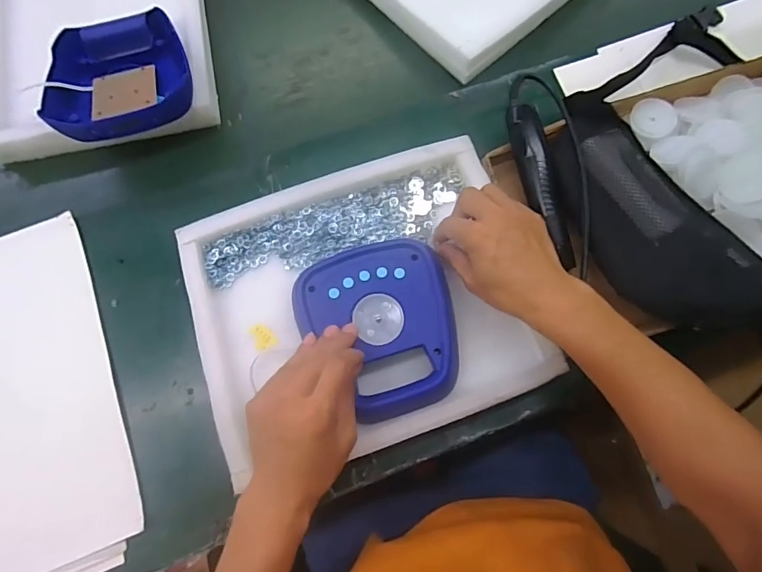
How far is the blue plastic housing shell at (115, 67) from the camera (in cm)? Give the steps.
Opposite edges: (43, 87), (192, 87)
Physical size ≈ 18.1 cm
Apparent size = 192 - 43 = 149 px
Focal length ≈ 450 px
Depth = focal length × physical size / apparent size = 450 × 18.1 / 149 = 54.7 cm
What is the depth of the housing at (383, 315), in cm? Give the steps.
Opposite edges: (353, 248), (409, 413)
Physical size ≈ 18.1 cm
Apparent size = √((409 - 353)² + (413 - 248)²) = 174 px
Depth = focal length × physical size / apparent size = 450 × 18.1 / 174 = 46.8 cm
